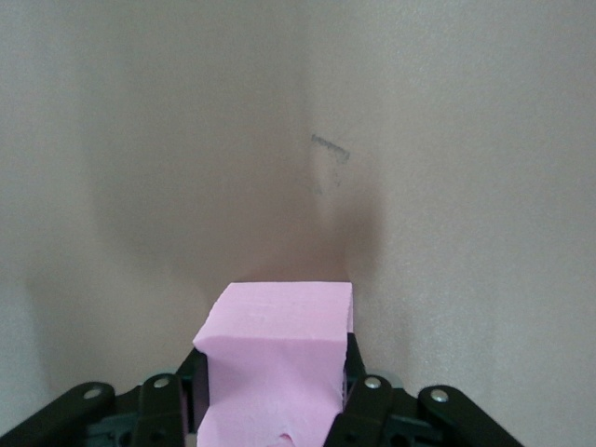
- farther from viewpoint the point at <314, 263> vs the point at <227, 298>: point at <314, 263>
- the pink cube at <276, 358> distance from viewpoint (cm): 12
- direct distance the pink cube at <276, 358>–the point at <227, 298> (cm): 4
- the point at <152, 213> observed depth (cm): 19
- direct distance the point at <314, 263>–the point at <250, 125> (cm): 7
- sensor-to-point at <337, 166> distance (cm): 17
- range the point at <152, 213> to the point at <337, 166> (cm): 10
